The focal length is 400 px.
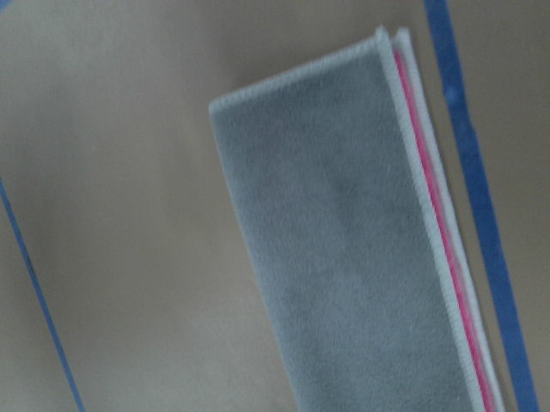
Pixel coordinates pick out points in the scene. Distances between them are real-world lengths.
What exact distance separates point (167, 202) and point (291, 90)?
0.129 meters

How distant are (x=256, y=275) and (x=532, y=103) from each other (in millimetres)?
186

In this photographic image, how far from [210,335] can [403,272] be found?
161 millimetres

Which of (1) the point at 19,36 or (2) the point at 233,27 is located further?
(1) the point at 19,36

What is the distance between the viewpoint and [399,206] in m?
0.218

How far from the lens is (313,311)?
25.5cm

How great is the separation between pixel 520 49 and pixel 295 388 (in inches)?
9.53

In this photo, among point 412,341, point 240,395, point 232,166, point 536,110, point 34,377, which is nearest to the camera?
point 536,110

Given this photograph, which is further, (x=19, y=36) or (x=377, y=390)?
(x=19, y=36)

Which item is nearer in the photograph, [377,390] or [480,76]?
[480,76]

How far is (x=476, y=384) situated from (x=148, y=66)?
0.938 feet

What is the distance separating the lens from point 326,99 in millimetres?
222

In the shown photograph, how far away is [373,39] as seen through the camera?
0.207 meters

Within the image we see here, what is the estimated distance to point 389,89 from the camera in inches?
8.18

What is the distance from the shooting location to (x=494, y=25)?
184 mm

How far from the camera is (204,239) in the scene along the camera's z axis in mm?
287

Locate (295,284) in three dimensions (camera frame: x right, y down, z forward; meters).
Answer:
(0.013, 0.052, 0.257)

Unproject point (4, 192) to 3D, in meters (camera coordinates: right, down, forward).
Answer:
(-0.261, -0.012, 0.381)

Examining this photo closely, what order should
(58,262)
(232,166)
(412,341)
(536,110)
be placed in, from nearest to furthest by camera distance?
(536,110)
(412,341)
(232,166)
(58,262)

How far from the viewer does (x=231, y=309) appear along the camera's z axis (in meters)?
0.291

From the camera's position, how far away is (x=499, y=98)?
0.190 meters

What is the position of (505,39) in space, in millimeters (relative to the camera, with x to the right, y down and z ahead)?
(107, -77, 183)

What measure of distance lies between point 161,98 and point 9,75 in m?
0.169
